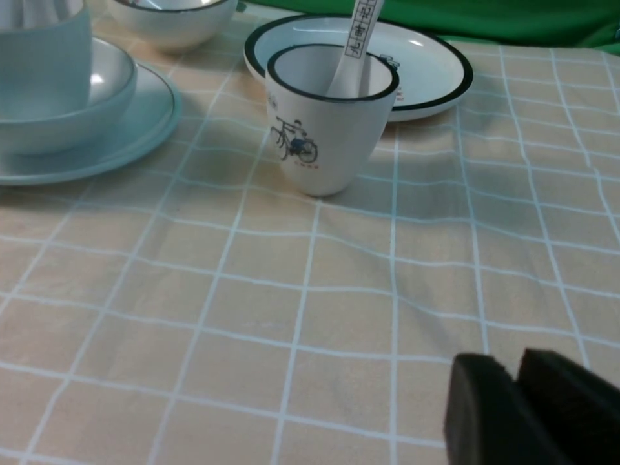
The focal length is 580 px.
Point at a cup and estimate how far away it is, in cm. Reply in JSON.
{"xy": [325, 128], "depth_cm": 32.9}
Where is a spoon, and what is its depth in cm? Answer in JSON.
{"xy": [346, 82], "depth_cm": 37.0}
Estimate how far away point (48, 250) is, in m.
0.321
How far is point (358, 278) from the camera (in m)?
0.326
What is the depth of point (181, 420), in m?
0.251
